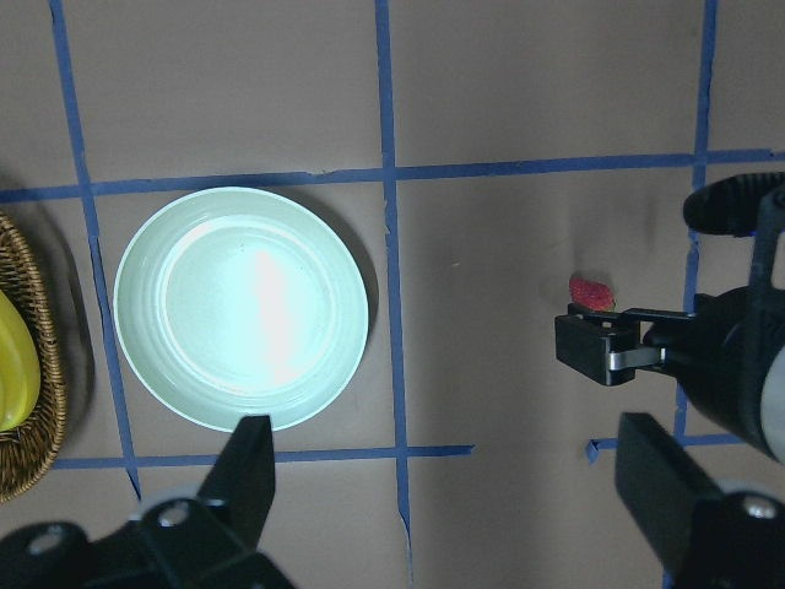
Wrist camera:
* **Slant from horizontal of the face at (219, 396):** 15 degrees
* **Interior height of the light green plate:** 0.014 m
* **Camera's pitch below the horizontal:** 76 degrees
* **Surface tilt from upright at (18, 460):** 57 degrees
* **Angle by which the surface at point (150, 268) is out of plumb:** 69 degrees
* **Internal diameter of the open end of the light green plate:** 0.185 m
